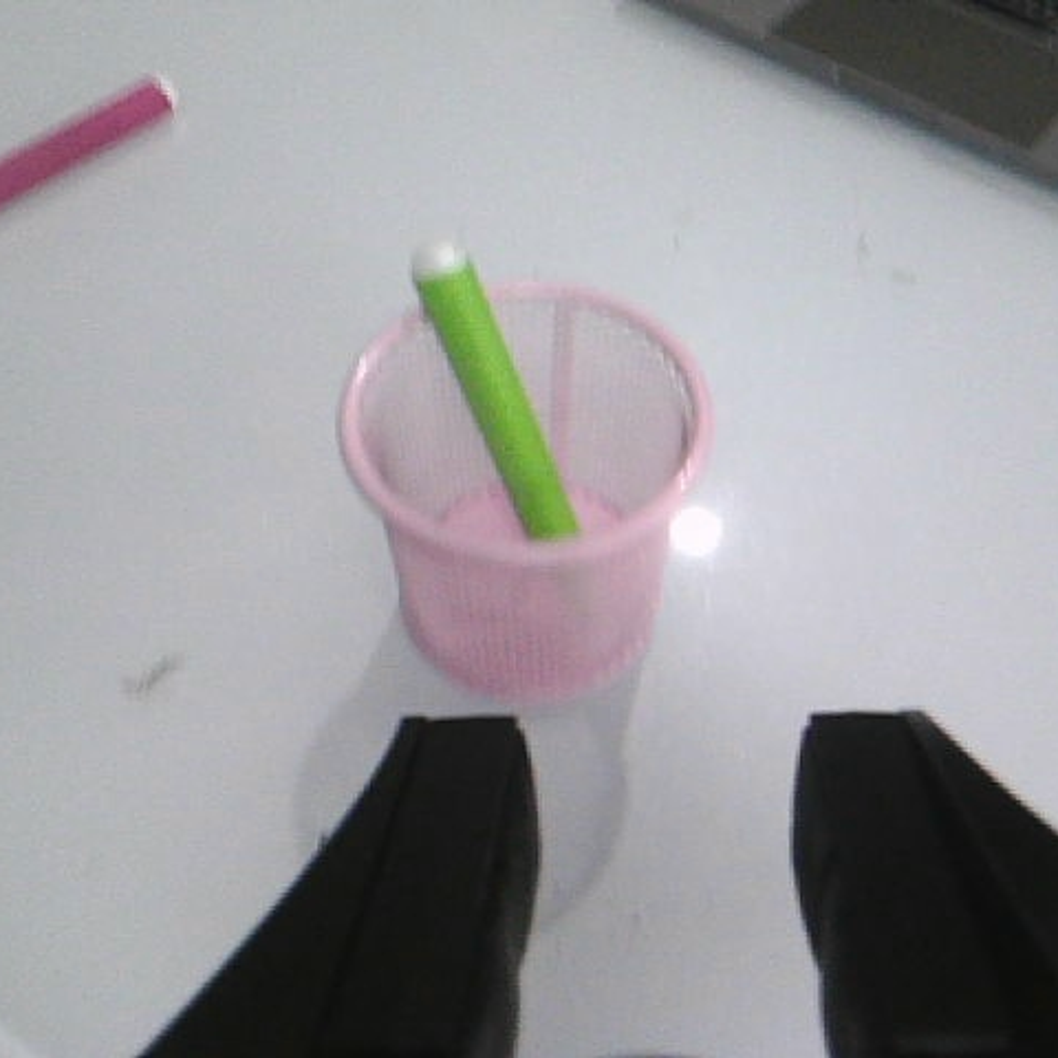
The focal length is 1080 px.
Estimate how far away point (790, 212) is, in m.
0.45
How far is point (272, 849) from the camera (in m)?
0.30
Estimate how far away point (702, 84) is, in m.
0.49
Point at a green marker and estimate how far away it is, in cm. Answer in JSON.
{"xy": [452, 296], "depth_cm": 26.1}
